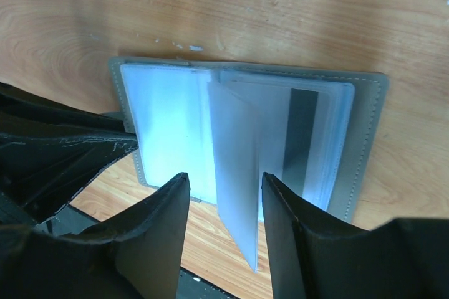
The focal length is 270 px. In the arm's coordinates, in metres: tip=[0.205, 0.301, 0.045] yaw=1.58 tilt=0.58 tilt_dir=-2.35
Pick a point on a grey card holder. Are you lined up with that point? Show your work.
Grey card holder: pixel (370, 83)
Where the gripper would land: (227, 165)
Gap right in the image ≈ 0.066 m
Gap up in the image ≈ 0.053 m
Image right, in the arm's axes = (cos(yaw), sin(yaw)) = (cos(1.58), sin(1.58)) = (-0.009, 1.000)
Image up, in the arm's axes = (-sin(yaw), cos(yaw)) = (-1.000, -0.009)
Move = gap right × image right + gap up × image up = 0.066 × (-0.009, 1.000) + 0.053 × (-1.000, -0.009) = (-0.054, 0.066) m
Target = tip + move = (0.205, 0.301) + (-0.054, 0.066) = (0.151, 0.367) m
Length of the move = √((-0.054)² + 0.066²) = 0.085 m
Lined up (within 0.02 m)? 0.085 ≥ 0.02, so no
